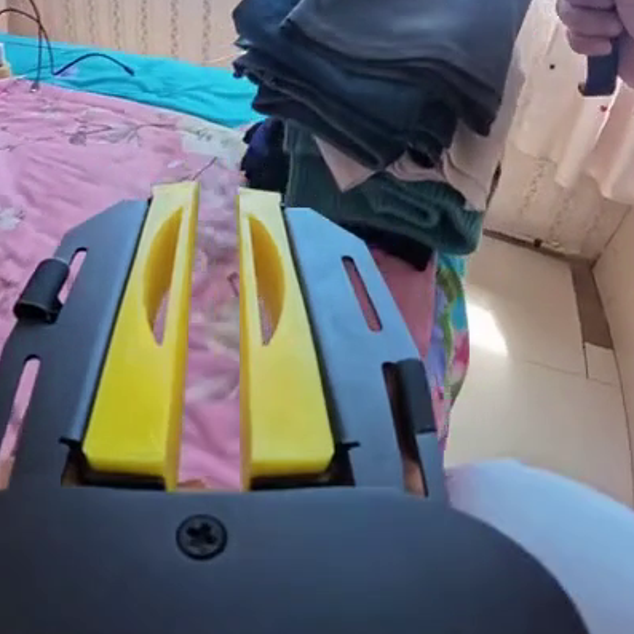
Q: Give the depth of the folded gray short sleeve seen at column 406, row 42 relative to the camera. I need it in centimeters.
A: About 36.9 centimeters
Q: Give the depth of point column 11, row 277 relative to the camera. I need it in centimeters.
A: About 42.0 centimeters
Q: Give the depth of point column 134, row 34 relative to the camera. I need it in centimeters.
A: About 136.9 centimeters
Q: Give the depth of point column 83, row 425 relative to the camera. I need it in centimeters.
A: About 6.6 centimeters
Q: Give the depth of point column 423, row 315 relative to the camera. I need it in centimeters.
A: About 52.6 centimeters
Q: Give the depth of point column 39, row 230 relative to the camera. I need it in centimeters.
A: About 47.4 centimeters
